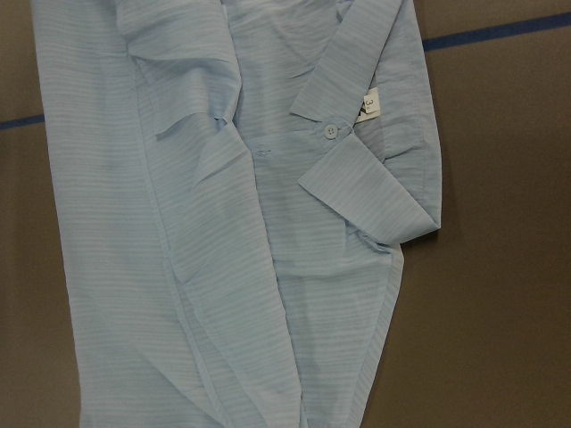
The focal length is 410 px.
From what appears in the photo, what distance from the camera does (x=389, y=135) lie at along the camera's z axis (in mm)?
336

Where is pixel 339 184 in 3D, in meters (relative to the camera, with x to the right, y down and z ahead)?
(0.045, -0.024, 0.350)

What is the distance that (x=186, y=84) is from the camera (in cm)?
41.3

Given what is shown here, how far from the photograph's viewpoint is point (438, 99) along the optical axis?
1.064 feet

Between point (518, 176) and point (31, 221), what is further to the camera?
point (31, 221)

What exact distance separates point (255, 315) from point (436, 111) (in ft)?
0.749

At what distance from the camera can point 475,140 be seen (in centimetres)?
31.3

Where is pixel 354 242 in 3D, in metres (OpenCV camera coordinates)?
(0.056, 0.025, 0.342)

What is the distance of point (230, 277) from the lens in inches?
14.90

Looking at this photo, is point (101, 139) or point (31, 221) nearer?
point (101, 139)

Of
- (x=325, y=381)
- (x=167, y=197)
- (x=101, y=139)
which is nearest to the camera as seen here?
(x=325, y=381)

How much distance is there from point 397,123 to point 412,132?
0.014 meters

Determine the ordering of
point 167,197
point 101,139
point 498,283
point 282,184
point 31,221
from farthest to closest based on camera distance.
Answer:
point 31,221 → point 101,139 → point 167,197 → point 282,184 → point 498,283

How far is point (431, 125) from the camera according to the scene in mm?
324

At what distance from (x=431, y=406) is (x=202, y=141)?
0.301 meters

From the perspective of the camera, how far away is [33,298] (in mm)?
481

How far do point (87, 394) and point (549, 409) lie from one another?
0.419 m

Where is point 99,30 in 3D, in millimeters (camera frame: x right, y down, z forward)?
(-214, -208, 470)

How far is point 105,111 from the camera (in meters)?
0.456

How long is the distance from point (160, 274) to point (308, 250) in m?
0.158

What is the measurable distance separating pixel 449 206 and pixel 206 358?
0.254m

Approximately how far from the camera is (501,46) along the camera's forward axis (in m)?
0.310

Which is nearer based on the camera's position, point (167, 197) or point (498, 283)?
point (498, 283)
